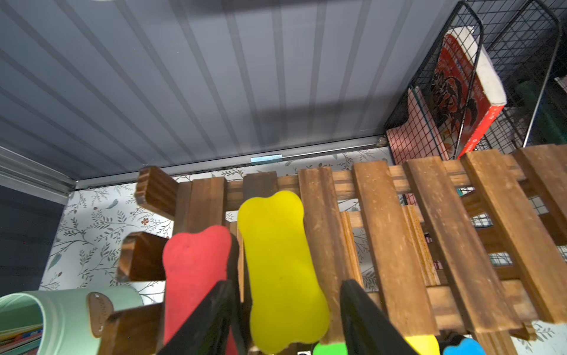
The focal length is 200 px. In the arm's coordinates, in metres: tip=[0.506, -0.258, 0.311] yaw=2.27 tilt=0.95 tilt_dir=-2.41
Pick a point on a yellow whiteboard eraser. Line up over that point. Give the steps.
Yellow whiteboard eraser: pixel (276, 261)
Where the gripper would land: (283, 289)
Offset right in the picture ≈ -0.004 m
Offset up in the picture ≈ 0.012 m
Picture right, in the arm's axes = (cos(yaw), sin(yaw)) = (cos(2.27), sin(2.27)) = (-0.644, 0.765)
Picture up, in the arm's axes = (-sin(yaw), cos(yaw)) = (-0.765, -0.644)
Move = offset right · picture right + offset up · picture up = -0.004 · (-0.644, 0.765) + 0.012 · (-0.765, -0.644) = (-0.007, -0.011) m
New position = tip + move = (0.506, -0.258) + (-0.007, -0.011) = (0.499, -0.269) m
Length of the move = √((-0.007)² + (-0.011)²) = 0.013 m
Lined up before moving (within 0.02 m)? 0.013 < 0.02, so yes
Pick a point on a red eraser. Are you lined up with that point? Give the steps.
Red eraser: pixel (193, 267)
Where the gripper would land: (283, 289)
Offset right in the picture ≈ -0.048 m
Offset up in the picture ≈ 0.010 m
Picture right, in the arm's axes = (cos(yaw), sin(yaw)) = (cos(2.27), sin(2.27)) = (-0.644, 0.765)
Picture up, in the arm's axes = (-sin(yaw), cos(yaw)) = (-0.765, -0.644)
Move = offset right · picture right + offset up · picture up = -0.048 · (-0.644, 0.765) + 0.010 · (-0.765, -0.644) = (0.023, -0.043) m
New position = tip + move = (0.506, -0.258) + (0.023, -0.043) = (0.529, -0.301) m
Length of the move = √(0.023² + (-0.043)²) = 0.049 m
Lined up (within 0.02 m)? 0.049 ≥ 0.02, so no
